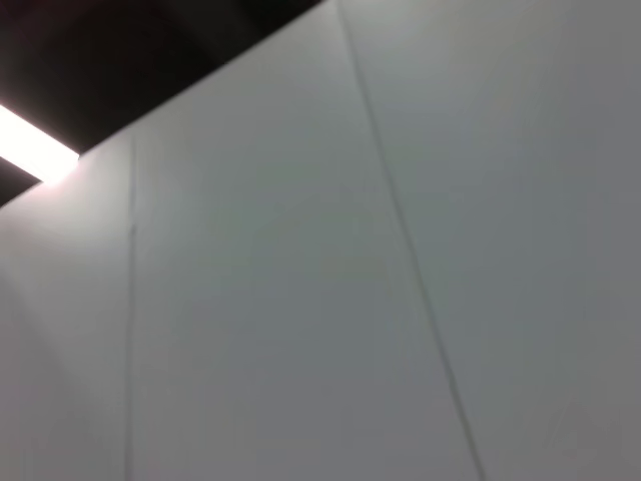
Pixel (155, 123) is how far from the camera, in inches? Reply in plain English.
From the lens, pixel (155, 123) is about 37.2 in away.
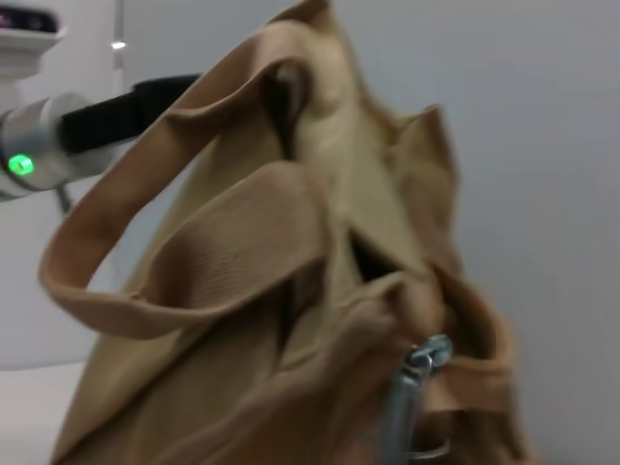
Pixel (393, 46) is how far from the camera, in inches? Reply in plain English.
From the lens, pixel (393, 46) is about 26.5 in away.
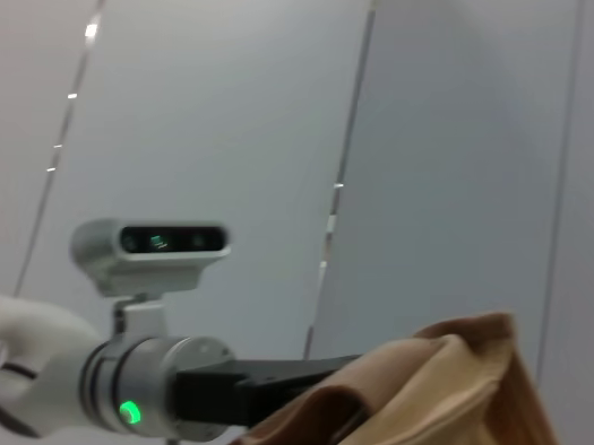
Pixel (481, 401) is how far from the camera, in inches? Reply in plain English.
From the lens, pixel (481, 401) is about 8.7 in away.
